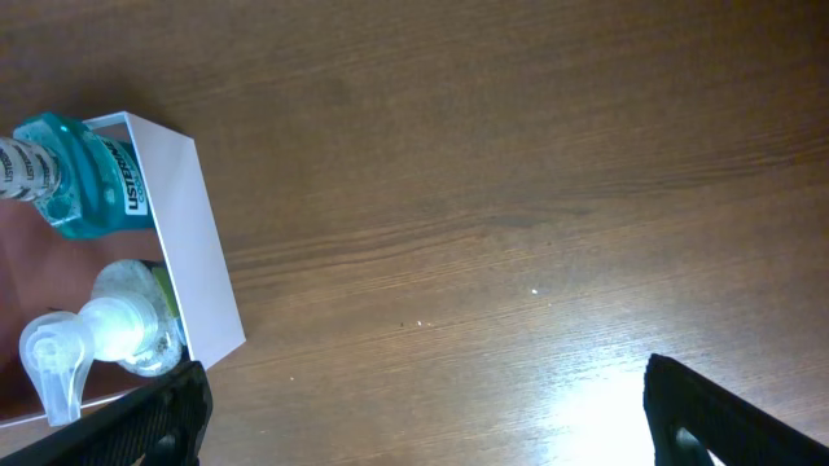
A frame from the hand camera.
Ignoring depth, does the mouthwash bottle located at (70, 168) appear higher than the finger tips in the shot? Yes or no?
Yes
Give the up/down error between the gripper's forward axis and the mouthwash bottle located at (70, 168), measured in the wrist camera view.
Up: 4 millimeters
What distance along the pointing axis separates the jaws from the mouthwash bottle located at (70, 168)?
163 millimeters
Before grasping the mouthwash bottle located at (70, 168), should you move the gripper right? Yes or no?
No
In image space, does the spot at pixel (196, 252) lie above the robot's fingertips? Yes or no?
Yes
